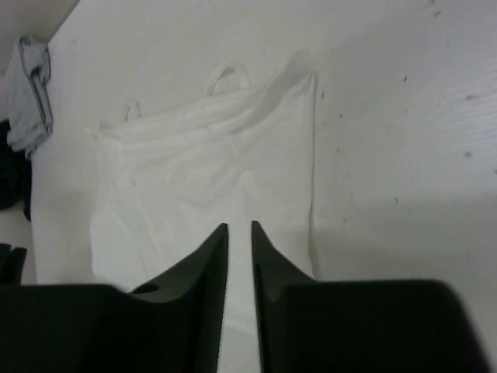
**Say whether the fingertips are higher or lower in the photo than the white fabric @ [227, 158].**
Lower.

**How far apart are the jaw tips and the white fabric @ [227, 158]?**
0.129 m.

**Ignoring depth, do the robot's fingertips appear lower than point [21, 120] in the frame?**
Yes.

